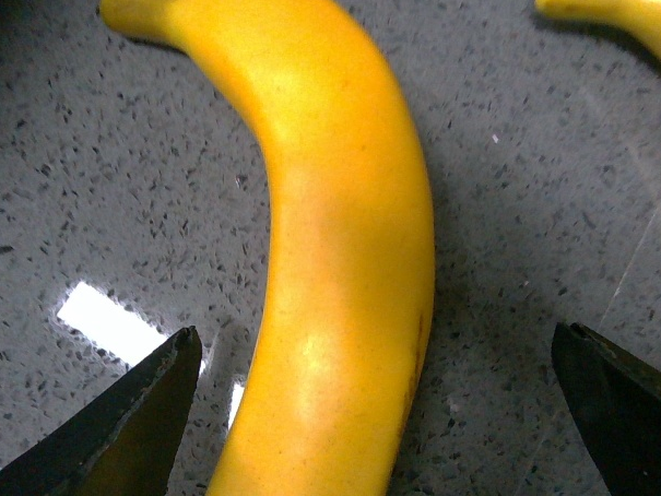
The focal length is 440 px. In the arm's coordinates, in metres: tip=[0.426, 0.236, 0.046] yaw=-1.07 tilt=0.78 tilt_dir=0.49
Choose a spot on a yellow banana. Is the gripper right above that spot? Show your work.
Yellow banana: pixel (632, 1)
Where the gripper would land: (362, 336)
Offset right in the image: about 0.076 m
Offset up in the image: about 0.094 m
Image right, in the arm's axes = (cos(yaw), sin(yaw)) = (cos(-1.07), sin(-1.07)) = (0.480, -0.877)
Image up, in the arm's axes = (-sin(yaw), cos(yaw)) = (0.877, 0.480)
Move = offset right * image right + offset up * image up = 0.076 * (0.480, -0.877) + 0.094 * (0.877, 0.480) = (0.119, -0.022) m
New position = tip + move = (0.426, 0.236) + (0.119, -0.022) = (0.545, 0.214) m
Distance to move = sqrt(0.119^2 + (-0.022)^2) = 0.121 m
Lined up (within 0.02 m)? 0.121 >= 0.02, so no
